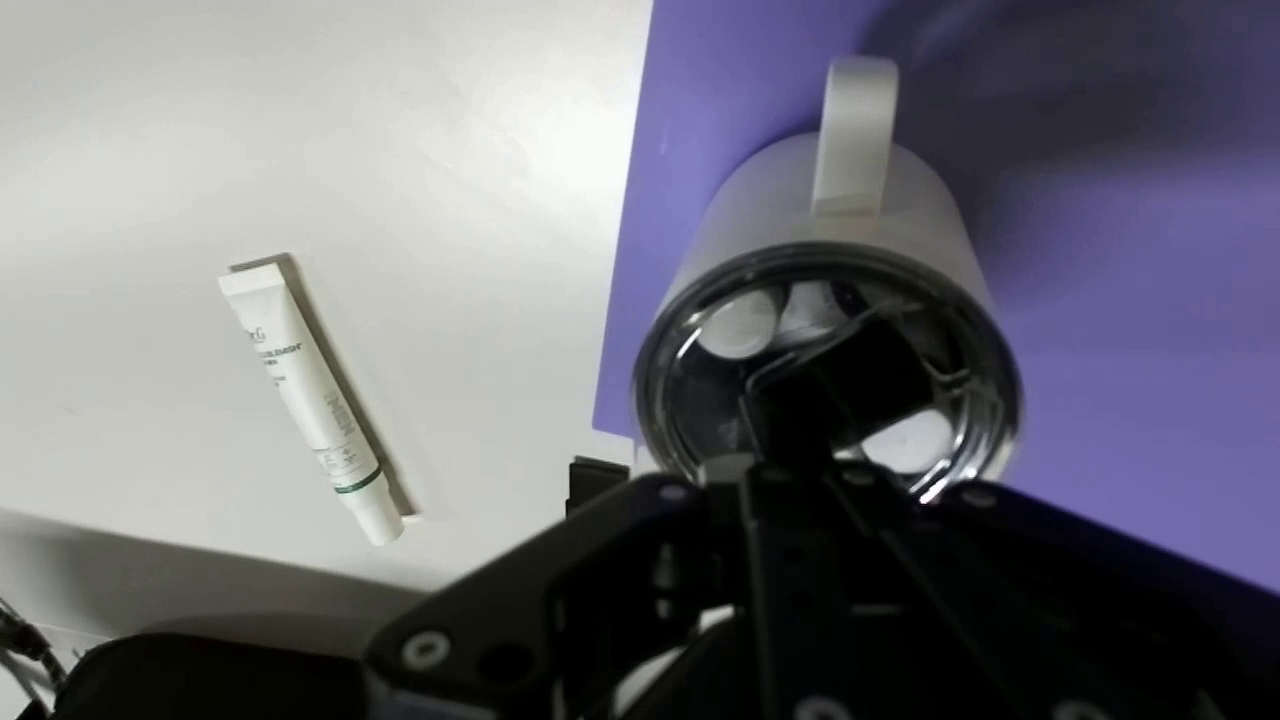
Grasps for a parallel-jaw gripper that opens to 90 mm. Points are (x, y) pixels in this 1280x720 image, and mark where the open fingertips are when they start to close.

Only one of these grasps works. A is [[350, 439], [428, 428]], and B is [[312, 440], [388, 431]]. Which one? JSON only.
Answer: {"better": "B", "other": "finger_hits_object"}

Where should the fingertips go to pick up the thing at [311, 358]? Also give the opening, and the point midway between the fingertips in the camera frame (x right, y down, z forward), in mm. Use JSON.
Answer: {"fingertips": [[289, 422], [377, 385]], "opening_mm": 61, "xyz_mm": [-143, 19, 338]}

